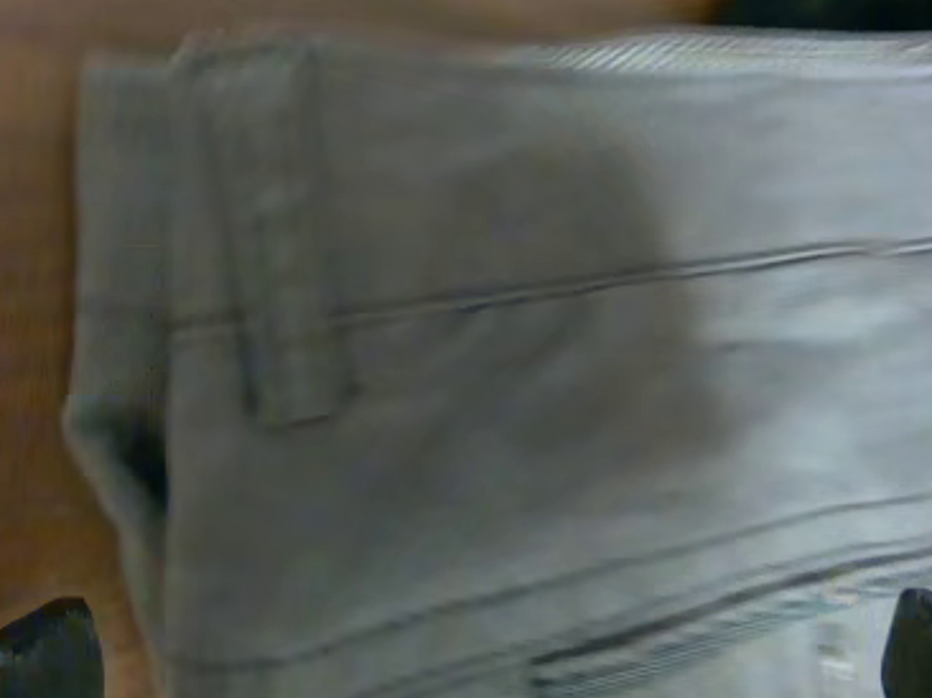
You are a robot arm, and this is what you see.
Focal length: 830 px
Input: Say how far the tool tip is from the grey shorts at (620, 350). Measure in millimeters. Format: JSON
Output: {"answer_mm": 71}
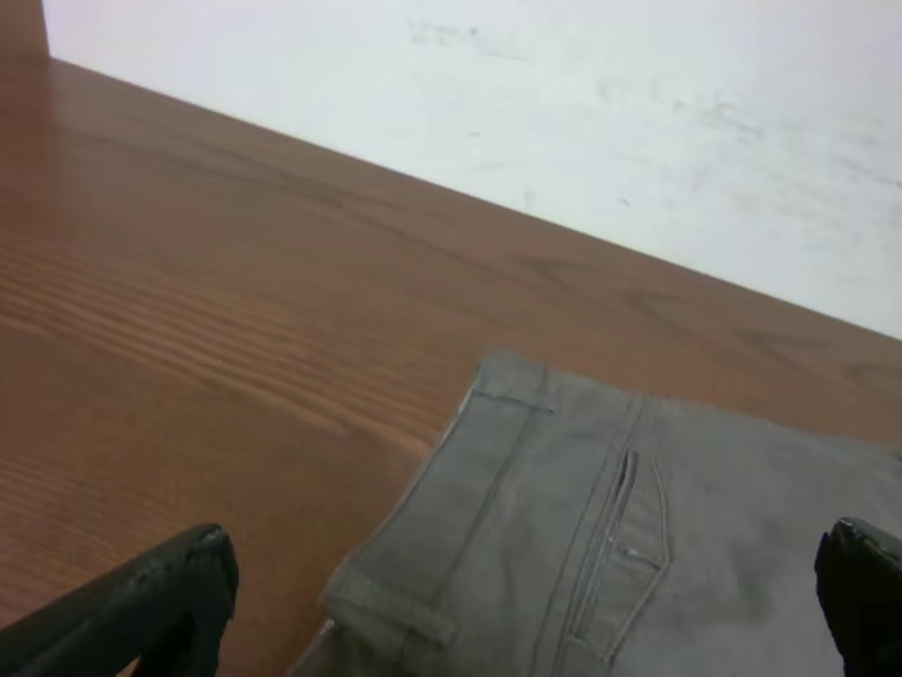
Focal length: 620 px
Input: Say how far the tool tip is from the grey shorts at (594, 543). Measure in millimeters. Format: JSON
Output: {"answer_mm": 219}
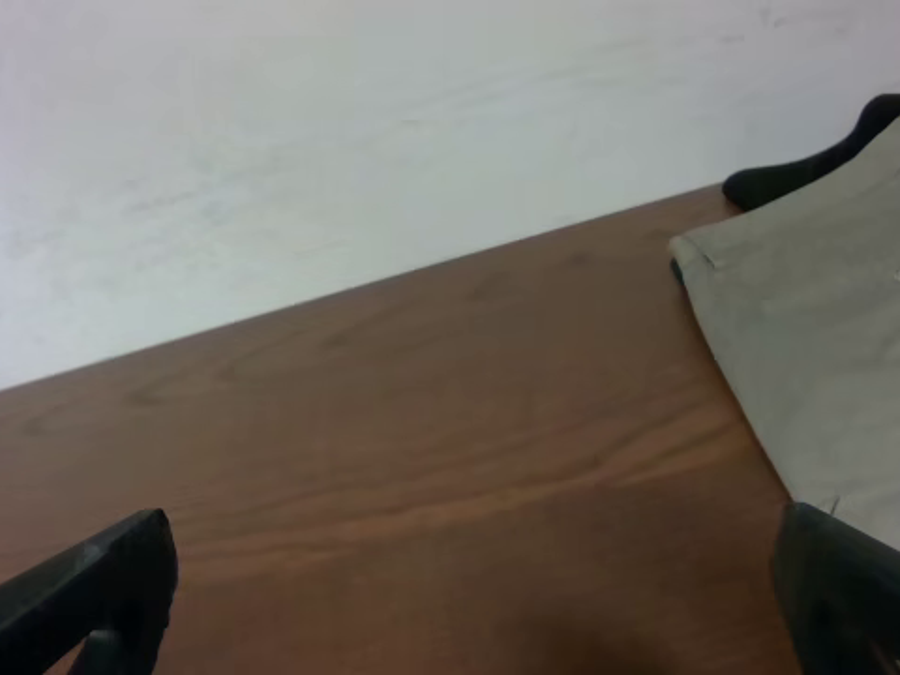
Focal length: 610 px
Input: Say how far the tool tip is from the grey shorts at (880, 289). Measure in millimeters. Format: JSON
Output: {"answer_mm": 329}
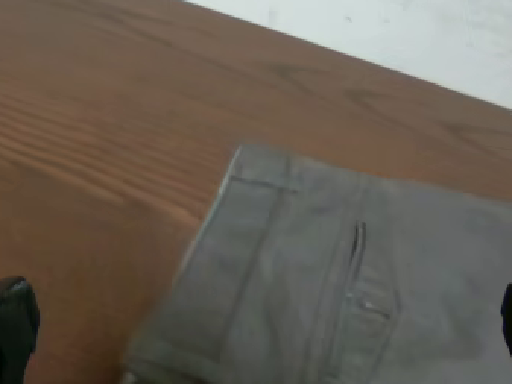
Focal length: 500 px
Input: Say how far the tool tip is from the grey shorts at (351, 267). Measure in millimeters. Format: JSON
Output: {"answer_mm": 244}
